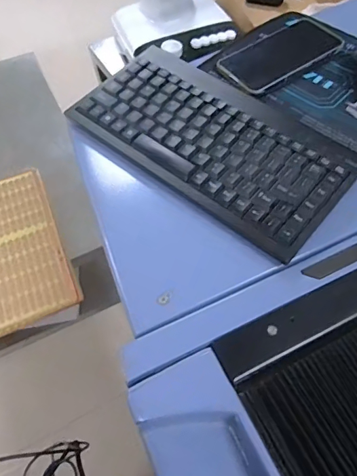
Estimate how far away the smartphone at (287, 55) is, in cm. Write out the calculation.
Opposite edges: (232, 81), (327, 29)
Real span across the line of sight ≈ 13.6 cm
Span in the image = √((327 − 232)² + (81 − 29)²) = 108 px
Focal length ≈ 420 px
Distance from the camera = focal length × real span / span in the image = 420 × 13.6 / 108 = 52.9 cm
